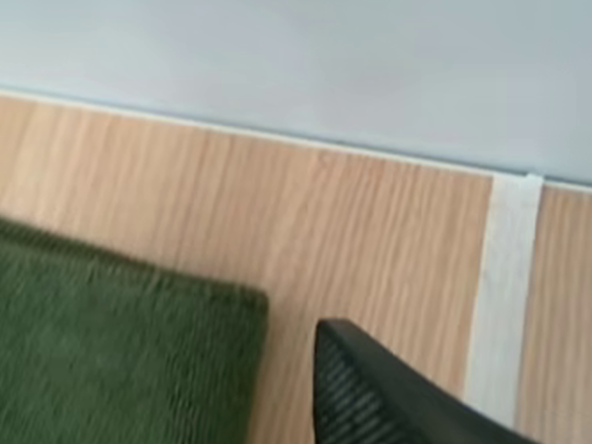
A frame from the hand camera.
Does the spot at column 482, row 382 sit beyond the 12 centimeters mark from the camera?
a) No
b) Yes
b
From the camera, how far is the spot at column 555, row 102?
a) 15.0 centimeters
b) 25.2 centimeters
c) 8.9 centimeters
a
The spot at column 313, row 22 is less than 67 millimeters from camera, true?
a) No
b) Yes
a
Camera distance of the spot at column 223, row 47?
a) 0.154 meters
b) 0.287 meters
a
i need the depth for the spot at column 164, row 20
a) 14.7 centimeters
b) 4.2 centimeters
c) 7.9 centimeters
a
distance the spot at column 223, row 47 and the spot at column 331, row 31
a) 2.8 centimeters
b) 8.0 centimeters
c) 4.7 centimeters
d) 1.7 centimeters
a
